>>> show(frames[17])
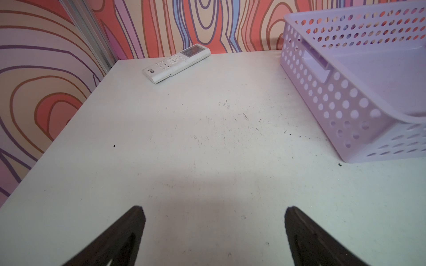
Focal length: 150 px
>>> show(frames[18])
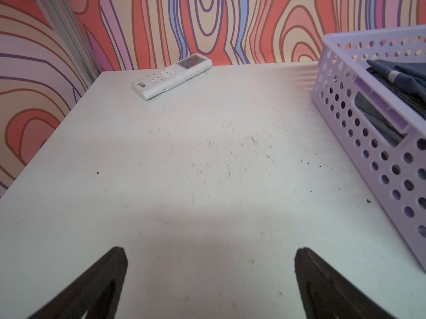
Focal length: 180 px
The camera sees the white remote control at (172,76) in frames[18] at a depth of 330 mm.
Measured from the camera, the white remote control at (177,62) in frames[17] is 334 mm away.
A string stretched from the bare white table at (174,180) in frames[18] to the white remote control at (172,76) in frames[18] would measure 208 mm.
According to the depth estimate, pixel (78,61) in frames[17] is 340 mm from the camera.
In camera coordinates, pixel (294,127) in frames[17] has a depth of 220 mm.
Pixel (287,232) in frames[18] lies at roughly 171 mm from the camera.
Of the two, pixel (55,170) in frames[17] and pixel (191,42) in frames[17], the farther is pixel (191,42) in frames[17].
